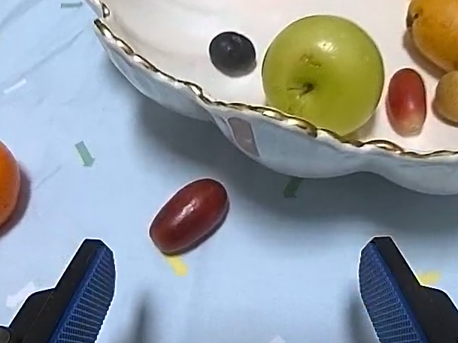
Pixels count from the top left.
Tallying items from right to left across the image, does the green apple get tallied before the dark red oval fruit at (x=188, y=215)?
yes

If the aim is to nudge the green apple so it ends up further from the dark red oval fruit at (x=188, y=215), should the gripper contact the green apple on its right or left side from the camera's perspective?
left

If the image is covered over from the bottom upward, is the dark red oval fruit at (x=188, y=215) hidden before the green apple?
yes

